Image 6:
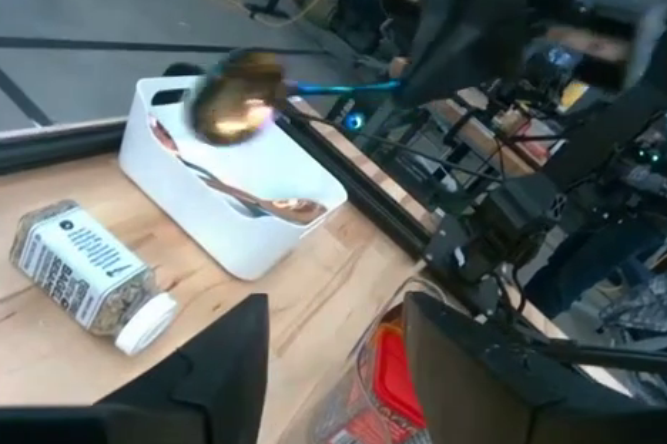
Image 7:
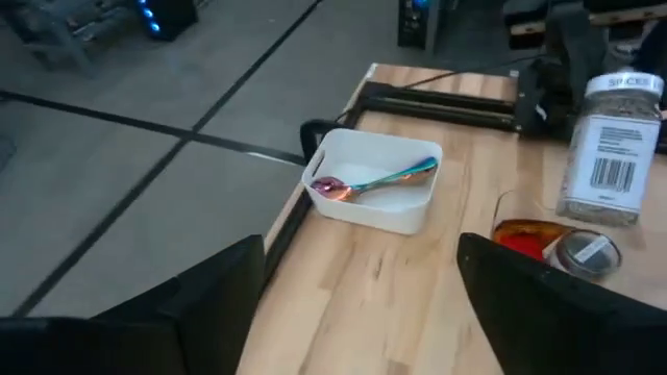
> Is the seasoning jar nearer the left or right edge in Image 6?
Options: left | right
left
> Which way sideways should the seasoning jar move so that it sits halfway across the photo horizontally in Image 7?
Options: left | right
left
